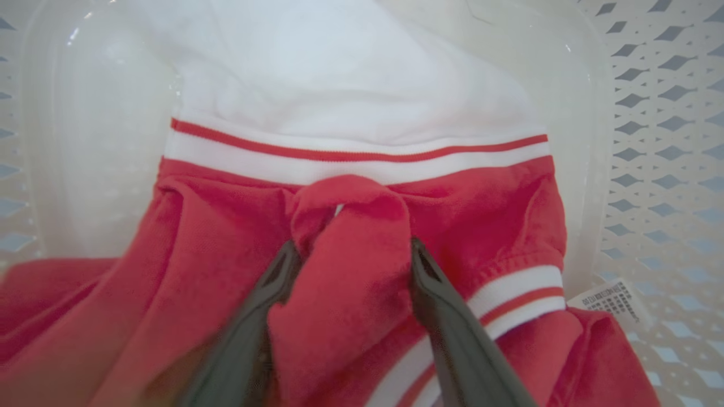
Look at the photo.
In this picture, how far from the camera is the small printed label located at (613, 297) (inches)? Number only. 5.4
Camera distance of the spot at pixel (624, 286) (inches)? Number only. 5.3
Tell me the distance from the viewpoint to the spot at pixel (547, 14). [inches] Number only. 5.0
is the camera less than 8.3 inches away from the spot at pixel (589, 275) Yes
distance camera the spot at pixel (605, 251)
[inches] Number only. 5.5
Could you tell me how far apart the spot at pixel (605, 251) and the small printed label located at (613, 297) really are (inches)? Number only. 0.9
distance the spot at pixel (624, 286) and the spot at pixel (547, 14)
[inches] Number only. 5.6
